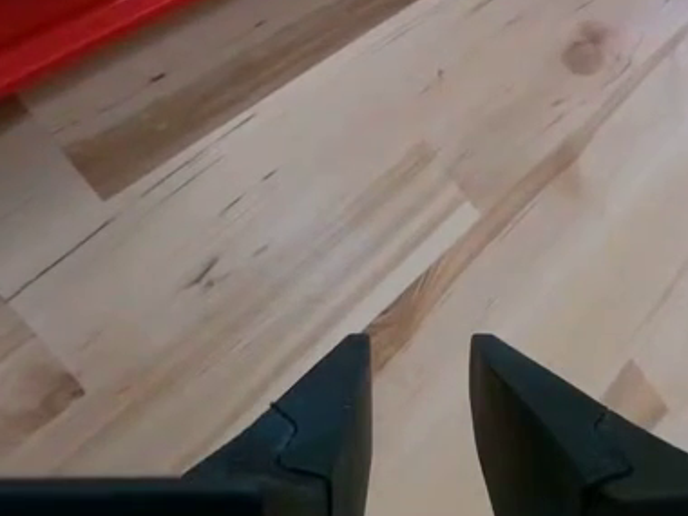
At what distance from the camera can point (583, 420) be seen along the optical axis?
7.0cm

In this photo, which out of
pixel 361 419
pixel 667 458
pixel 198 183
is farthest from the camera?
pixel 198 183

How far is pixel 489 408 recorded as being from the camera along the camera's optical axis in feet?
0.293

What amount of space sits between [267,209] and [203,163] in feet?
0.087

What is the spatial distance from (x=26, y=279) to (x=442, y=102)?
0.553 ft

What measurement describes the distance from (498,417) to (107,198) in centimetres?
15.1

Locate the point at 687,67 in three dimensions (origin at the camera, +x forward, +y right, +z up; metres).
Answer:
(0.311, 0.188, 0.104)

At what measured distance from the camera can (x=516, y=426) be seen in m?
0.077

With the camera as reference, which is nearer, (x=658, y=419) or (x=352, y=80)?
(x=352, y=80)

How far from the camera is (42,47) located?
0.174 m

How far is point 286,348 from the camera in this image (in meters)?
0.203

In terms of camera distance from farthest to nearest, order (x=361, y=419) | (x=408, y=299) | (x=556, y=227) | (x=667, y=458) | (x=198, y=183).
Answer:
1. (x=556, y=227)
2. (x=408, y=299)
3. (x=198, y=183)
4. (x=361, y=419)
5. (x=667, y=458)

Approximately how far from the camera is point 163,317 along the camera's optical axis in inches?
7.52

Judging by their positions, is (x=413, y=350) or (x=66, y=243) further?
(x=413, y=350)

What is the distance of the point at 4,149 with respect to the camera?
0.603 feet

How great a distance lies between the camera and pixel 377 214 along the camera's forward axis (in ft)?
0.740

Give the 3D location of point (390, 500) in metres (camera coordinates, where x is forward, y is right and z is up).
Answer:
(0.206, 0.017, -0.086)

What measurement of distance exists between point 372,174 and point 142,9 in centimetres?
9.6

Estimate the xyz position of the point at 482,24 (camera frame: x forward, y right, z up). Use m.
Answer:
(0.263, 0.063, 0.106)

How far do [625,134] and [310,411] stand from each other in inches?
10.49

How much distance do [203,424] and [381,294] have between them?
0.254 ft

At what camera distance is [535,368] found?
8.6 cm
